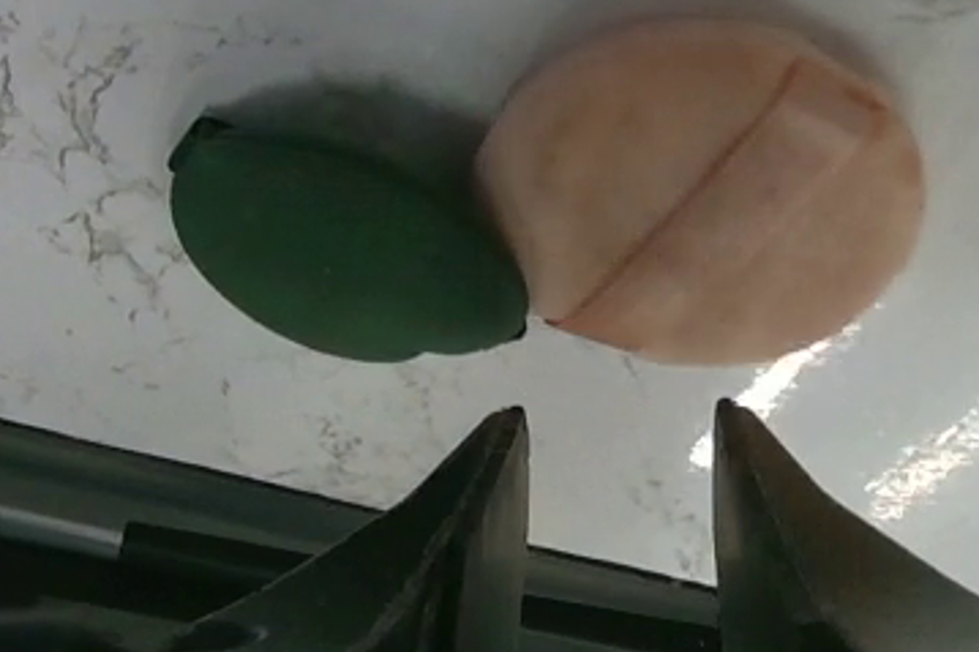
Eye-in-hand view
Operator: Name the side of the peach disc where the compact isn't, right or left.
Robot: right
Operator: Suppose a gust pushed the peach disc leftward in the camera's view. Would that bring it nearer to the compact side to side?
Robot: yes
